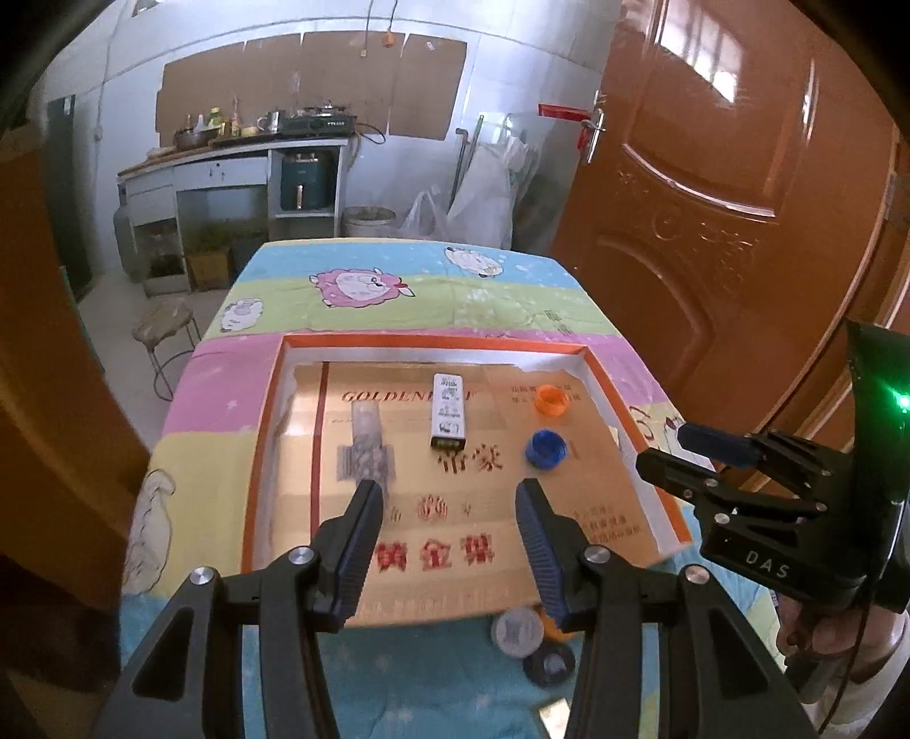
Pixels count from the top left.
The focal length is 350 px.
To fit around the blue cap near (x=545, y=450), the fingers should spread 29 millimeters.
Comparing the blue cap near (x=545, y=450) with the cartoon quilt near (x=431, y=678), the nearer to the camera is the cartoon quilt.
